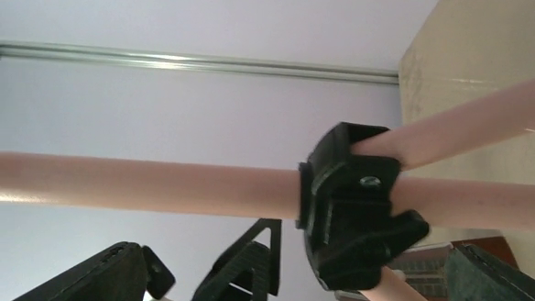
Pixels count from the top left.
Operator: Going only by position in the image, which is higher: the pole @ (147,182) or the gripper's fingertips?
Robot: the pole @ (147,182)
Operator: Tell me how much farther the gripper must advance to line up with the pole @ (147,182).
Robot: 34 mm
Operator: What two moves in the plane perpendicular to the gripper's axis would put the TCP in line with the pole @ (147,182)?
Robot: 52 mm left, 3 mm up
